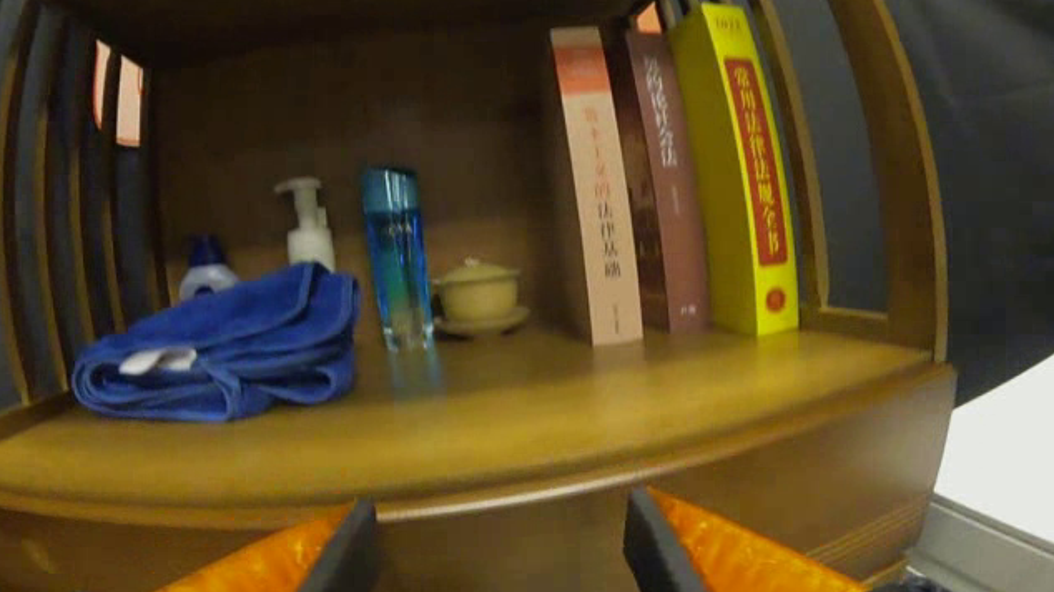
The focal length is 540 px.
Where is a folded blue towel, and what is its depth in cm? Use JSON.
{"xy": [225, 348], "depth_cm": 29.1}
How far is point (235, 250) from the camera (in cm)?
50.7
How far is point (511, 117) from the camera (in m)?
0.54
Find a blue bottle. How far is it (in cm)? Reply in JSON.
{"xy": [396, 255], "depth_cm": 47.7}
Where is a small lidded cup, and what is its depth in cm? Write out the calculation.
Position in the image: (477, 296)
Opposite edges: (435, 303), (517, 291)
Size in pixels = sqrt((517 - 435)**2 + (303 - 291)**2) = 83 px
Real size ~ 7.3 cm
Distance = focal length * real size / size in pixels = 540 * 7.3 / 83 = 47.5 cm
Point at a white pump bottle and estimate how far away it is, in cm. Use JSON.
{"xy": [308, 226], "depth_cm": 48.6}
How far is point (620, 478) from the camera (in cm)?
18.4
